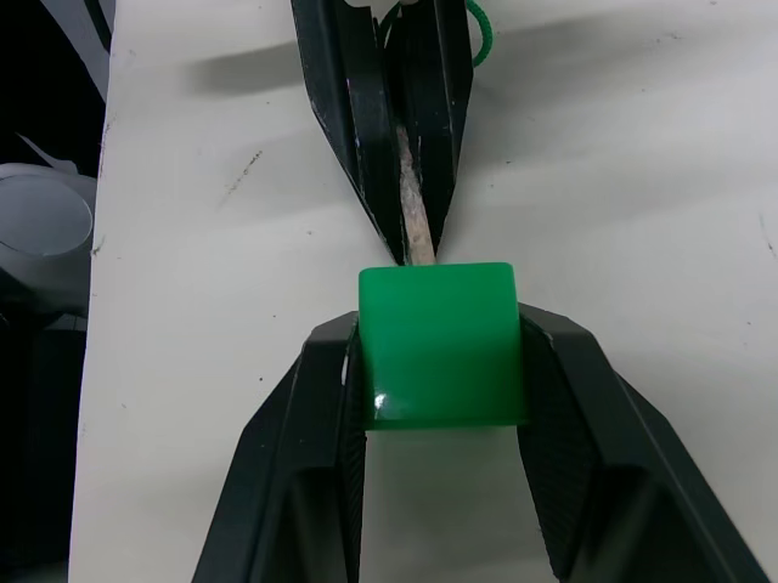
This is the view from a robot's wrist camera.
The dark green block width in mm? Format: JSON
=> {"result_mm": 26}
